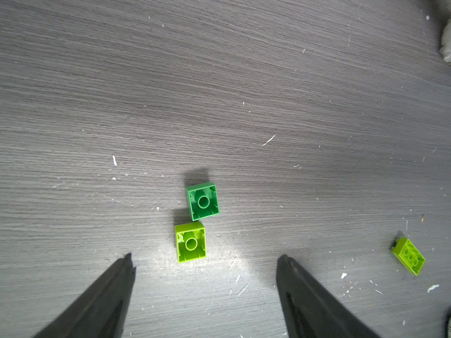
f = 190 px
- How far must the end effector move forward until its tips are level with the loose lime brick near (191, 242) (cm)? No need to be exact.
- 9cm
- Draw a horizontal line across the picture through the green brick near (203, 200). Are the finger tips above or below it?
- below
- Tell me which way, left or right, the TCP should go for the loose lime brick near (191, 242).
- left
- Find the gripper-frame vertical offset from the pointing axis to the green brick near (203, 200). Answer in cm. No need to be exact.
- 4cm down
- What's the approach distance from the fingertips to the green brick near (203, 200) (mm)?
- 110mm
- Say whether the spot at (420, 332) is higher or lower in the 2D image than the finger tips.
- lower
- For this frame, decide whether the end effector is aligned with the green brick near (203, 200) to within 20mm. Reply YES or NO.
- NO
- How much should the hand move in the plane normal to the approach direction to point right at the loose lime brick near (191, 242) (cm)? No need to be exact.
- 1cm left, 8cm down
